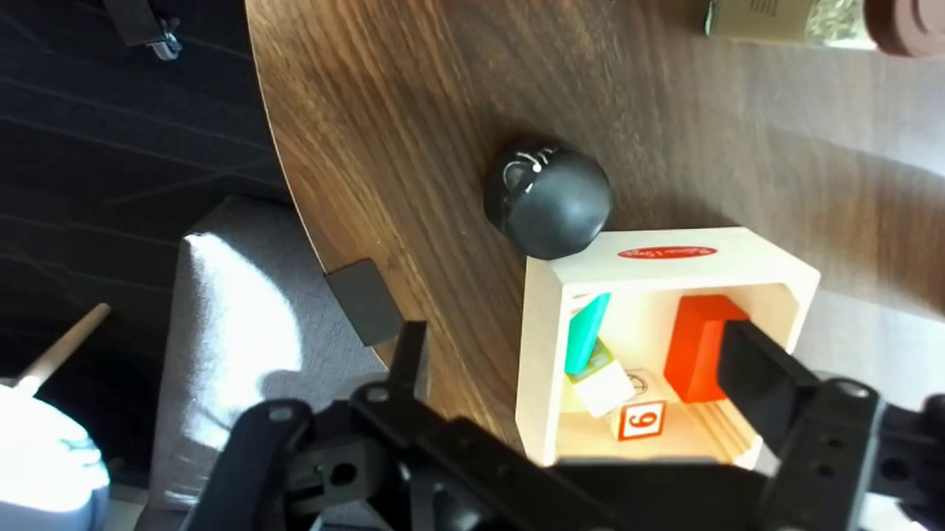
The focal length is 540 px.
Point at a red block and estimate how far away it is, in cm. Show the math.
Location: (691, 346)
Endpoints: (690, 402), (717, 295)
Size in pixels = sqrt((717 - 690)**2 + (402 - 295)**2) = 110 px
Actual size ~ 6.6 cm
Distance from the camera = focal length * actual size / size in pixels = 540 * 6.6 / 110 = 32.4 cm
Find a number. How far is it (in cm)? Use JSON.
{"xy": [642, 421], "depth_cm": 31.4}
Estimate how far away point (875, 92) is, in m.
0.293
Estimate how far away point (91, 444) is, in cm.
104.0
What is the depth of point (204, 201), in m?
1.231
